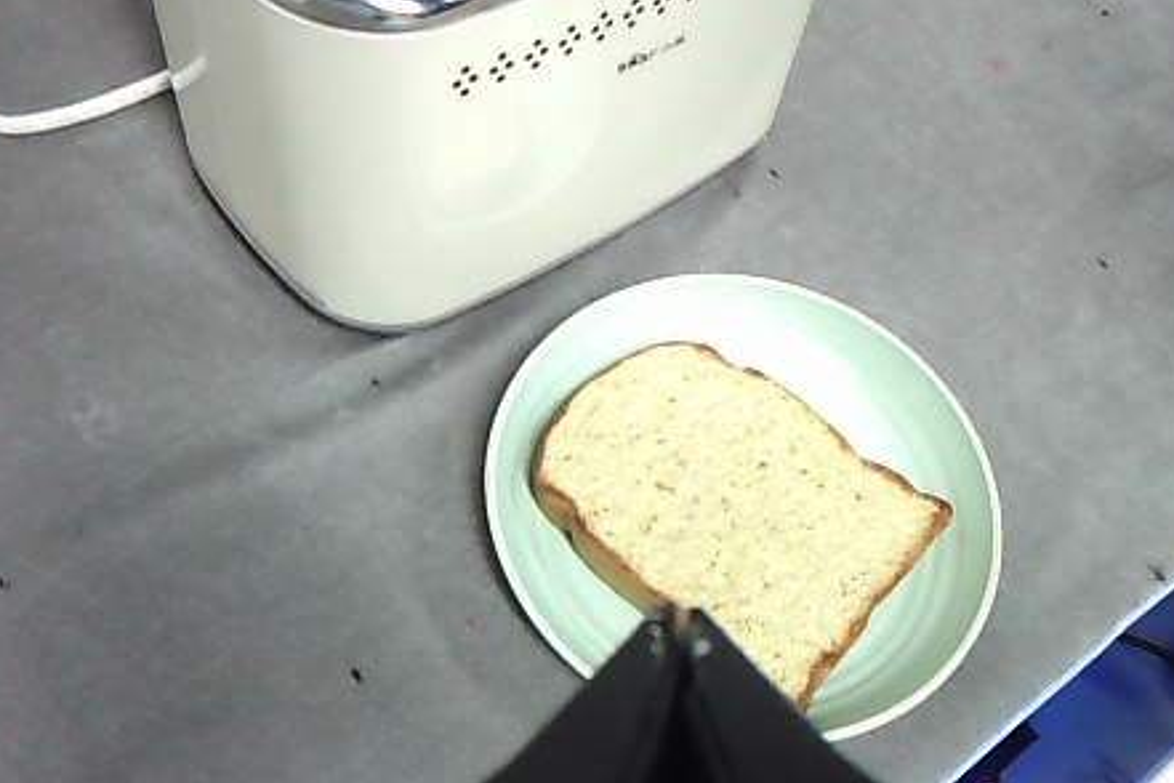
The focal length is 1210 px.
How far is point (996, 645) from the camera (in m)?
0.468
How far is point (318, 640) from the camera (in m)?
0.429
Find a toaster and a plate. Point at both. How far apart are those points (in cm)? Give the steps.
Toaster: at (496, 110), depth ≈ 39.8 cm
Plate: at (608, 320), depth ≈ 50.0 cm
Offset across the image ≈ 7.0 cm
Depth offset = 50.0 − 39.8 = 10.2 cm
Total distance = √(offset across the image² + depth offset²) = √(7.0² + 10.2²) = 12.4 cm
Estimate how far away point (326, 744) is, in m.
0.411
